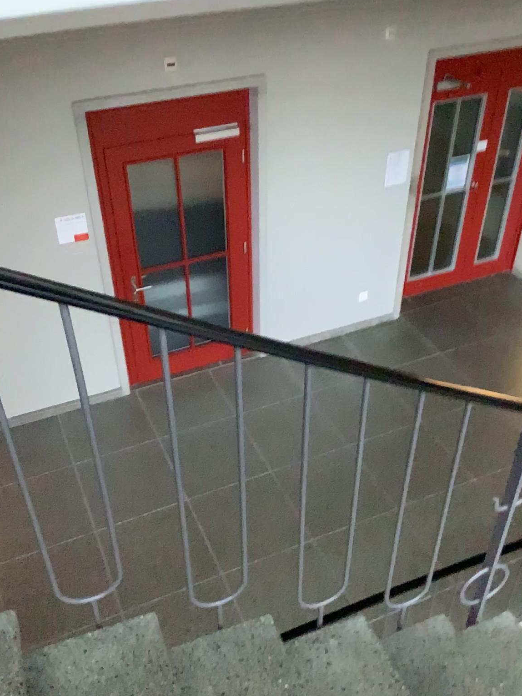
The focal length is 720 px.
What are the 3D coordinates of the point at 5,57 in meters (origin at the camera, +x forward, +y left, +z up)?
(4.36, 1.54, 1.75)

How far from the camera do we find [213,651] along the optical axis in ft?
5.90

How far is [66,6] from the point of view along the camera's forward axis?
1.59 meters

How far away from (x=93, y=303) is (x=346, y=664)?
138 centimetres

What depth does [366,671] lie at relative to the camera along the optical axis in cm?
195

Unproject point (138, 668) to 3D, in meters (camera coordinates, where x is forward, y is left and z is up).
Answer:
(1.59, 0.27, -0.71)

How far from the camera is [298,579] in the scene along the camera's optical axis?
2.18 metres

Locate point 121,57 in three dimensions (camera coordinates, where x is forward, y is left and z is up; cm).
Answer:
(467, 91, 188)

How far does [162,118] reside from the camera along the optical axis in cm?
493

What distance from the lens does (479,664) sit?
2.18 m

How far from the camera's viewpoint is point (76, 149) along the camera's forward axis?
15.9 ft

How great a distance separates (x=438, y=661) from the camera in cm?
211

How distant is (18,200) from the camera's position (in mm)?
4858
